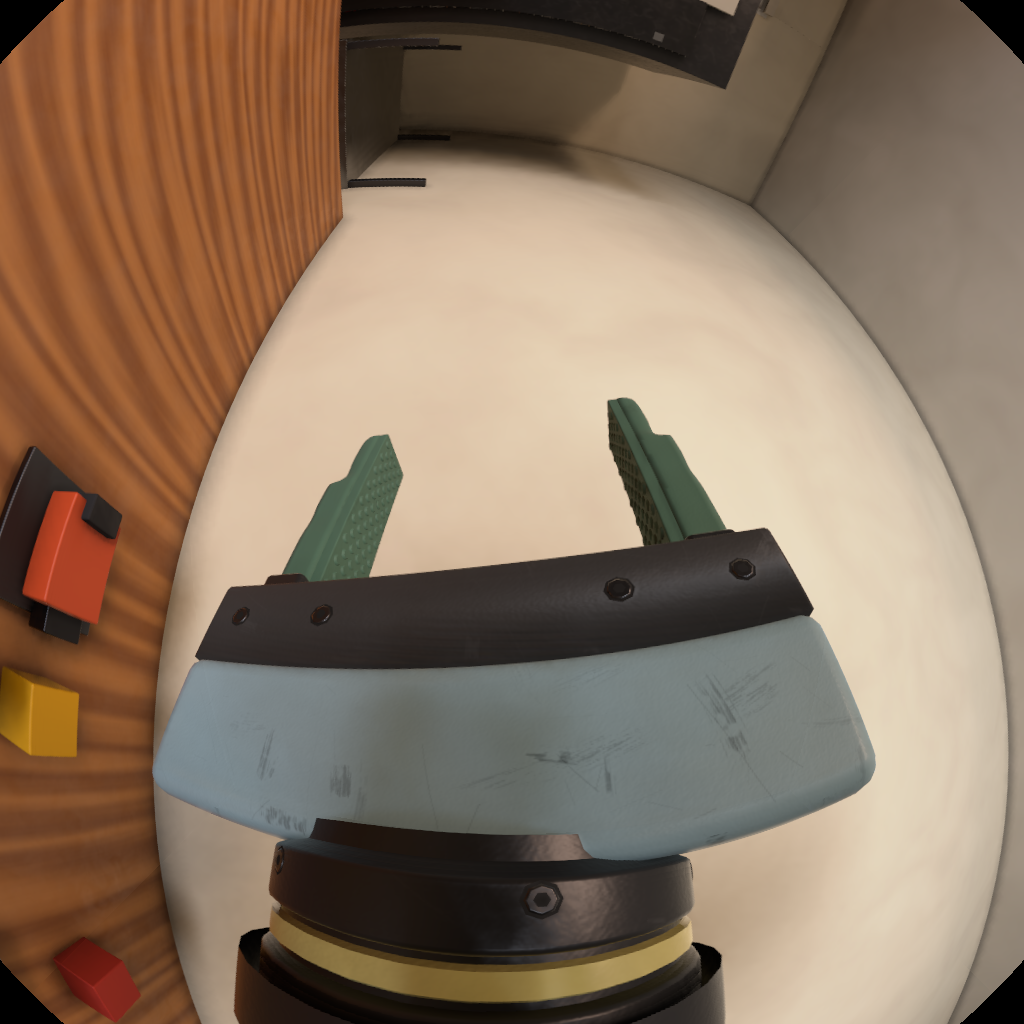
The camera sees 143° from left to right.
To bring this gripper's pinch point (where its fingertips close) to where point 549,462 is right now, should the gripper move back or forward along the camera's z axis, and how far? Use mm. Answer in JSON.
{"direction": "forward", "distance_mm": 353}

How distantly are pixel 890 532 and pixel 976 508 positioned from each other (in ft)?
2.151

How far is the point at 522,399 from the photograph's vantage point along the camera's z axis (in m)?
0.544

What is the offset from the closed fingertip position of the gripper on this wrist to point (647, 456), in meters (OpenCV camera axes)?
(0.042, 0.012, -0.043)

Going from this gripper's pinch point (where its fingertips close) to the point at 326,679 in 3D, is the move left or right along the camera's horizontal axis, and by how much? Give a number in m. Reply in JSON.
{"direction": "left", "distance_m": 0.023}

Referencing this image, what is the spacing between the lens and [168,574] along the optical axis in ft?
1.130

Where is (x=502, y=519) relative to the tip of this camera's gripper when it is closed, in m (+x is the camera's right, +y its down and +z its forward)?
(-0.006, 0.036, 0.307)

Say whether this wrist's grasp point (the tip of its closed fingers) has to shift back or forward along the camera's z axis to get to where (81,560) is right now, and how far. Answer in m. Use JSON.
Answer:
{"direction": "forward", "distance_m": 0.022}

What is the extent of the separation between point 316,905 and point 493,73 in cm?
227.0

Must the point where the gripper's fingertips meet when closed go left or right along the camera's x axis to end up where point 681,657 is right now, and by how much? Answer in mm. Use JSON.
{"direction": "right", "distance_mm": 27}

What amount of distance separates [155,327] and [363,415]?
285 mm

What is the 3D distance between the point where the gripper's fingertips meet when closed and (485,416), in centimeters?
38.4

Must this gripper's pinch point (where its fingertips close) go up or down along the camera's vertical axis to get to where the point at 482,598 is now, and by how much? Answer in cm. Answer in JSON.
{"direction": "down", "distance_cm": 4.1}

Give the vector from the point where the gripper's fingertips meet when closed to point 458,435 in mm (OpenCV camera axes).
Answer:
(-62, -67, 350)

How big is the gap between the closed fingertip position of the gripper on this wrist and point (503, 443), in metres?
0.360

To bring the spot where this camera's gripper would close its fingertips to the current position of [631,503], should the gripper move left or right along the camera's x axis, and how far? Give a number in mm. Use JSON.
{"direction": "right", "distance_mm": 41}

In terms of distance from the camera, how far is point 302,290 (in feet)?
1.974

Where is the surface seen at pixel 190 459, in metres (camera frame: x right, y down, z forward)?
(-0.386, -0.063, 0.384)

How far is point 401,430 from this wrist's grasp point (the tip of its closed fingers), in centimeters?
37.3

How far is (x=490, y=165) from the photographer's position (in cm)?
106.4
